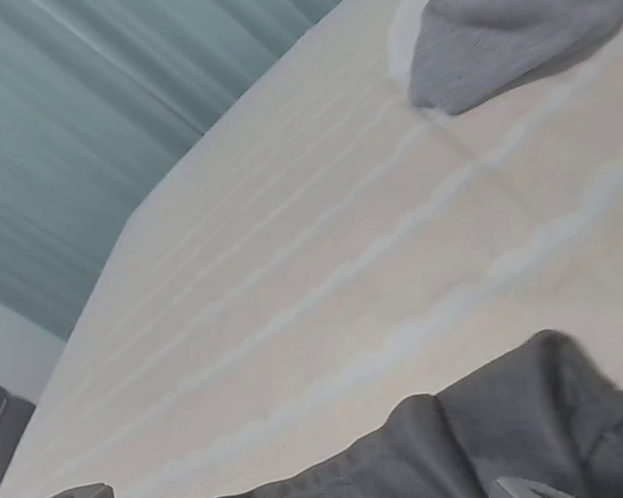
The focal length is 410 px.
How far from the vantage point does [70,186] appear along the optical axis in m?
1.675

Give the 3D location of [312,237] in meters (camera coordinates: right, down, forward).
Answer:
(0.001, -0.009, 0.323)

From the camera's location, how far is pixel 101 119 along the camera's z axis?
1.516 metres

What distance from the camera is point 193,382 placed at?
0.319 meters

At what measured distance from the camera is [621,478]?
0.305 feet

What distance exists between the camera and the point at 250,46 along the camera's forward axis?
139.9 cm

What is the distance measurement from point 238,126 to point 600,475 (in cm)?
90.4

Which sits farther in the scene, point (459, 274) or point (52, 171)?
point (52, 171)

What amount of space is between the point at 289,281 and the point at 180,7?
4.555 ft

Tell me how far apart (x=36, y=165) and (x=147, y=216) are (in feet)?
3.005

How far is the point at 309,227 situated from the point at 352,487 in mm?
222

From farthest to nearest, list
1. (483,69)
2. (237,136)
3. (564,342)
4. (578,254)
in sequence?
(237,136)
(483,69)
(578,254)
(564,342)

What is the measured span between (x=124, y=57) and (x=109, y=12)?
6.80 inches

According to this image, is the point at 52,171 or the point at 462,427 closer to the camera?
the point at 462,427

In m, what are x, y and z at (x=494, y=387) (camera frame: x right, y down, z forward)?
(0.064, 0.046, 0.131)

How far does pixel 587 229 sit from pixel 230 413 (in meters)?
0.229

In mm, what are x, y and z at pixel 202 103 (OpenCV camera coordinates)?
(-409, -557, 1508)

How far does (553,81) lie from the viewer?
226 millimetres

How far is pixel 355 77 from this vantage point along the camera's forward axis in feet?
1.649

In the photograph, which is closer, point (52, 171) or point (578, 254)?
point (578, 254)

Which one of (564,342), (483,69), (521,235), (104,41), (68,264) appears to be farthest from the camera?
(68,264)

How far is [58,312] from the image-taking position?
2.118 meters

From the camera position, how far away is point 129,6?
4.202 ft
